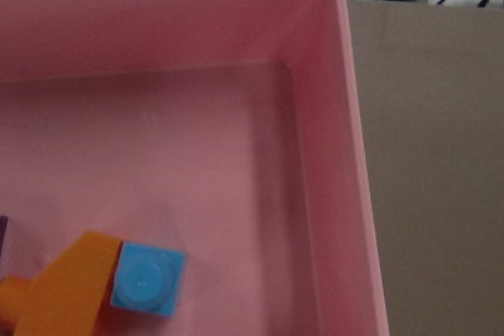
Question: Give me the width of the small light-blue cube seen at [149, 271], please. Give it in mm. Number only.
Answer: 31

Question: Looking at this photo, what's the depth of the small light-blue cube seen at [149, 271], in mm? Number only.
Answer: 278

